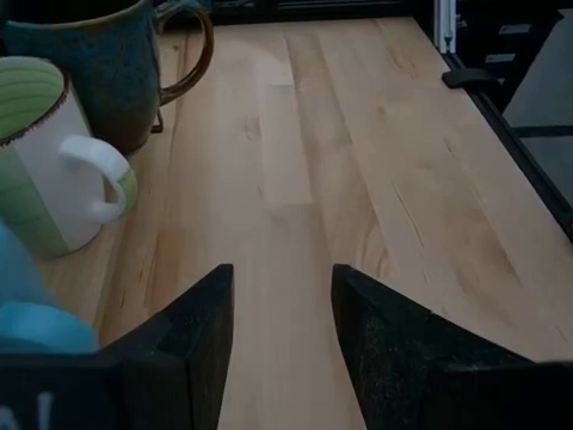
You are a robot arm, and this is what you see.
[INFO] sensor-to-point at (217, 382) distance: 8 centimeters
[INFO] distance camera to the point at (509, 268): 31 centimeters
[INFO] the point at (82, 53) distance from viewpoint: 23 centimeters
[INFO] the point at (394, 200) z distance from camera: 36 centimeters
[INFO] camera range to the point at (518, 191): 37 centimeters
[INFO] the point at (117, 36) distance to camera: 24 centimeters
